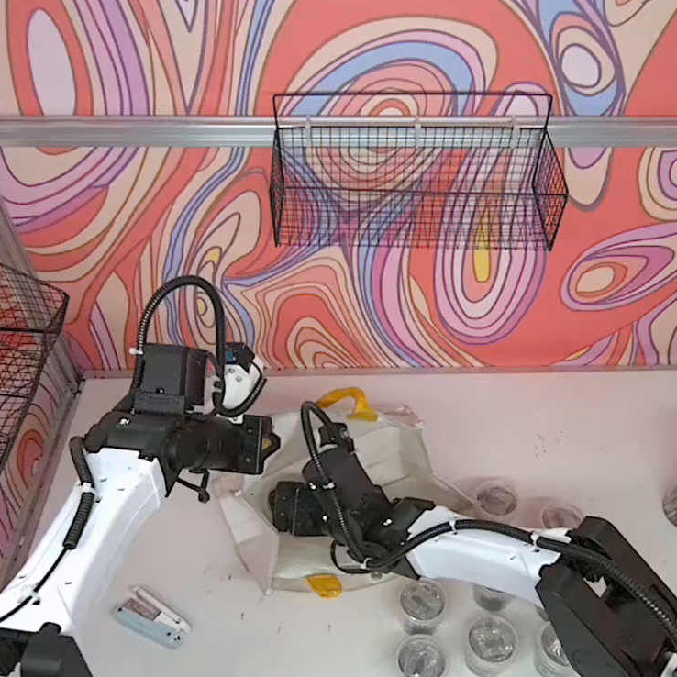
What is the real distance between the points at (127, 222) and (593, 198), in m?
0.709
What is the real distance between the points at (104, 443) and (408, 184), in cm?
62.9
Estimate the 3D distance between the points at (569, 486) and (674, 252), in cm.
41.8
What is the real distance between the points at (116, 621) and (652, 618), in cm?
70.0
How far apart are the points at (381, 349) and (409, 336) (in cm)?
6.0
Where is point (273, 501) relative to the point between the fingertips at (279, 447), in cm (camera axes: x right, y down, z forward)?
-0.8, 6.9, 1.1
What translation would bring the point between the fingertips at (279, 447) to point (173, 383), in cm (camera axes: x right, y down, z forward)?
-7.6, -6.4, -19.9
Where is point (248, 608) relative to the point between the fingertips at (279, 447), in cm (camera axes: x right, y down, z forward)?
-5.5, 22.6, 9.1
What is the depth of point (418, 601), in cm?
88.0
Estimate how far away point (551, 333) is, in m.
1.212
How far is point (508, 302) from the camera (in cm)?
115.4
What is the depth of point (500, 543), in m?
0.625
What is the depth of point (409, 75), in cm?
88.3
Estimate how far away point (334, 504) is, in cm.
73.4
